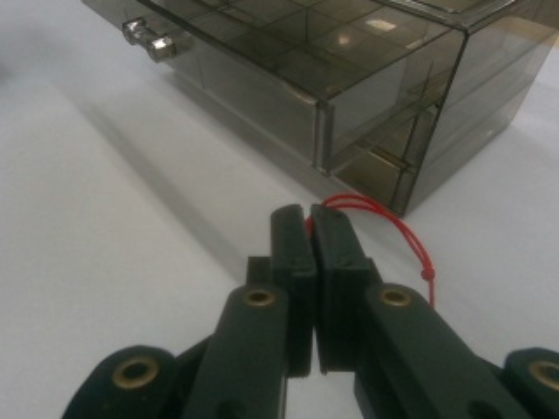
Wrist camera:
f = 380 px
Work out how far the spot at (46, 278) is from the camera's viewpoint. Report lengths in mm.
The camera is 190 millimetres from the spot at (46, 278).
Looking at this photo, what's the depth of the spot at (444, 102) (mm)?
156 millimetres, roughly.
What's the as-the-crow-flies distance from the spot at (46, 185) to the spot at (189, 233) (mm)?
approx 104 millimetres
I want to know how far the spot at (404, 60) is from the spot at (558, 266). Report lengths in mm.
Somewhere around 140 millimetres.
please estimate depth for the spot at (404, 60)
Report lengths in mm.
It's about 134 millimetres away.
